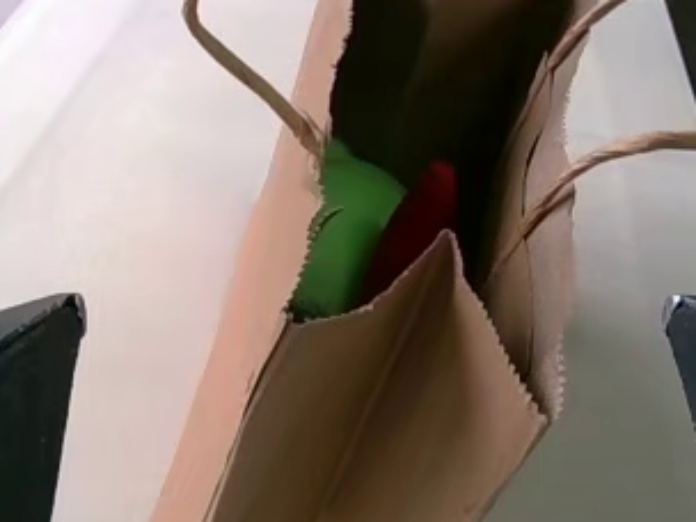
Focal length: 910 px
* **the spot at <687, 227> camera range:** 39.8 centimeters.
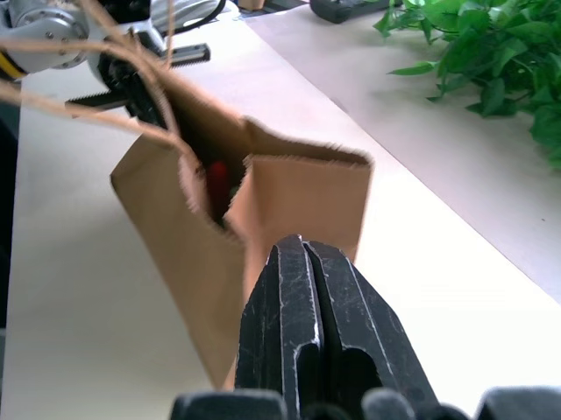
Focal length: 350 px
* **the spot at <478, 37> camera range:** 38.7 centimeters.
